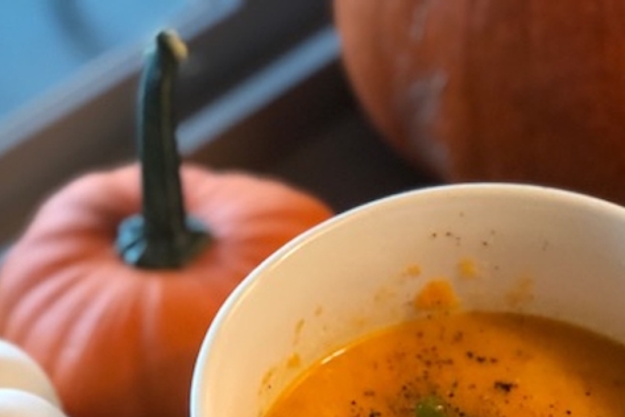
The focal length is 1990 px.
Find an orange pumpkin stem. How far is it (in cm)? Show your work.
Location: (161, 173)
Endpoints: (161, 33), (161, 268)
Span in pixels = 268 − 33 = 235 px
True span ≈ 6.5 cm
Distance = focal length × true span ÷ span in pixels = 1990 × 6.5 ÷ 235 = 55.0 cm
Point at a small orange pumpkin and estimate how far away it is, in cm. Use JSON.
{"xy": [139, 285], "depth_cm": 55.9}
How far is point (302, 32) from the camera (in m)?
0.68
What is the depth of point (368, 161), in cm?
64.8
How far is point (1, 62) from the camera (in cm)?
68.5
